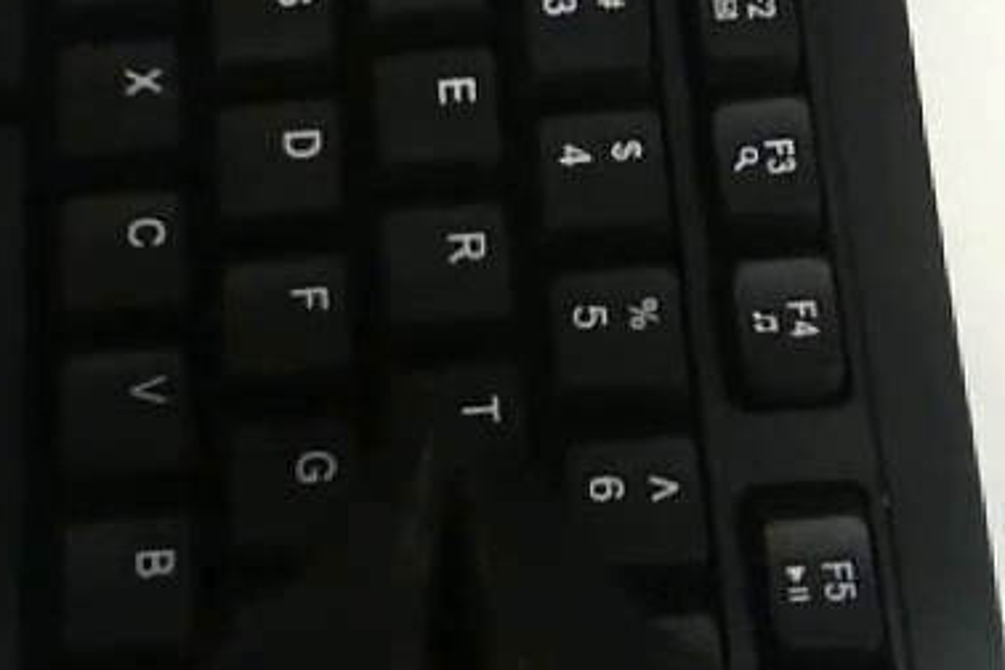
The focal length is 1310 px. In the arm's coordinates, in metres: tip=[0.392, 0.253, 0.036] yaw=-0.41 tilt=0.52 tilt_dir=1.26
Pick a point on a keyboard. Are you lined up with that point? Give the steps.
Keyboard: at (301, 49)
Spot straight below the gripper: (453, 578)
Gap right in the picture ≈ -0.020 m
Gap up in the picture ≈ 0.060 m
Picture right, in the arm's axes = (cos(yaw), sin(yaw)) = (cos(-0.41), sin(-0.41)) = (0.917, -0.399)
Picture up, in the arm's axes = (-sin(yaw), cos(yaw)) = (0.399, 0.917)
Move = gap right × picture right + gap up × picture up = -0.020 × (0.917, -0.399) + 0.060 × (0.399, 0.917) = (0.006, 0.063) m
Target = tip + move = (0.392, 0.253) + (0.006, 0.063) = (0.398, 0.316) m
Distance to move = √(0.006² + 0.063²) = 0.063 m
Lined up (within 0.02 m)? 0.063 ≥ 0.02, so no
